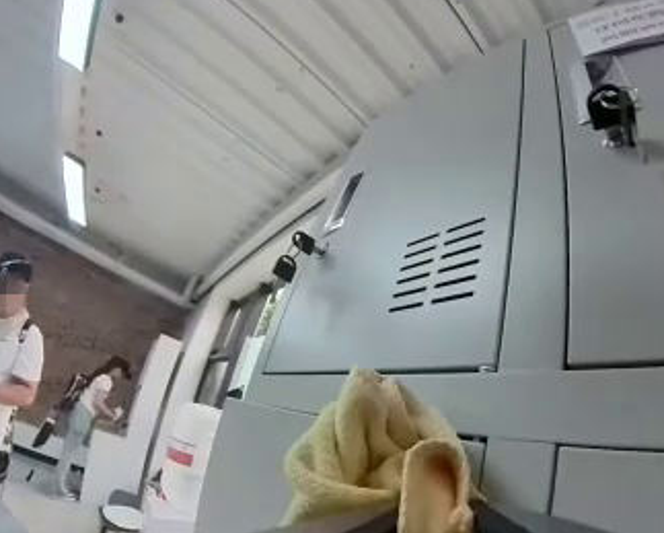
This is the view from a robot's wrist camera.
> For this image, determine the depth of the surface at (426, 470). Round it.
It's roughly 8 cm from the lens.
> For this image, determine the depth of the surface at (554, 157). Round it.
It's roughly 16 cm from the lens.
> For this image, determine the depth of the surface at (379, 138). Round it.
It's roughly 46 cm from the lens.
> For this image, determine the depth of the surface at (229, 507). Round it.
It's roughly 22 cm from the lens.
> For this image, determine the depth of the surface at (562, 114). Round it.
It's roughly 18 cm from the lens.
